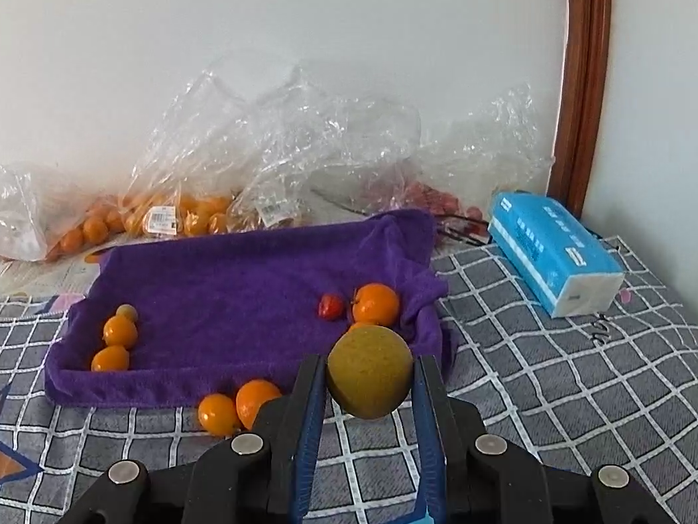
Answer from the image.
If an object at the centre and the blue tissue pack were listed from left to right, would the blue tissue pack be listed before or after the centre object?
After
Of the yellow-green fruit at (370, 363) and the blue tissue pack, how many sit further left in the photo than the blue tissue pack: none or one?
One
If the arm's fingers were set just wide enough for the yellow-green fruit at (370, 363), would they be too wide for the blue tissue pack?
No
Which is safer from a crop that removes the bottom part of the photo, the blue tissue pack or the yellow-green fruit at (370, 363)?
The blue tissue pack
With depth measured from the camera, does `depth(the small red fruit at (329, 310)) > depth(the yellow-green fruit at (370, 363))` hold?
Yes
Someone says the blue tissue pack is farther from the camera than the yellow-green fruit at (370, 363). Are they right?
Yes
